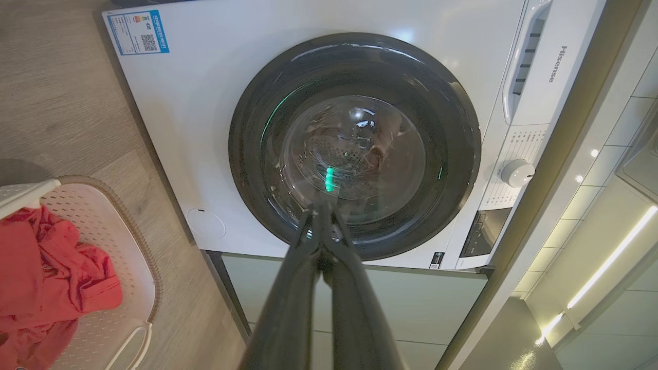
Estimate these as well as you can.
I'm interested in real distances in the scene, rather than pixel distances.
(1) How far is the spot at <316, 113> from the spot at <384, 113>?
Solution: 128 millimetres
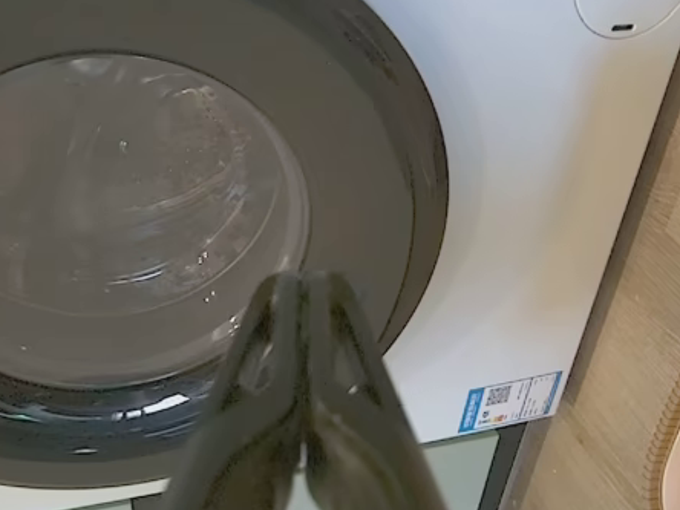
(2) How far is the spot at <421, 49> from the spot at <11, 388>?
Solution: 411 millimetres
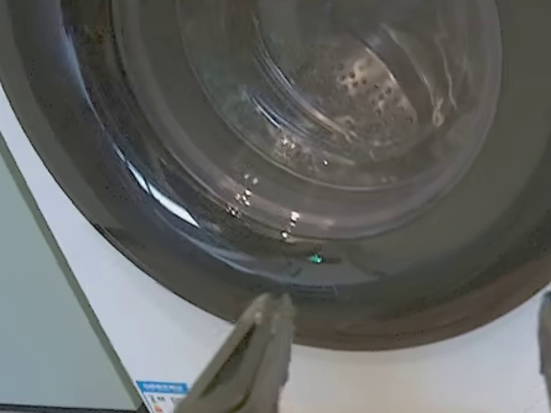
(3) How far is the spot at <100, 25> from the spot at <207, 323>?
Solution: 300 millimetres
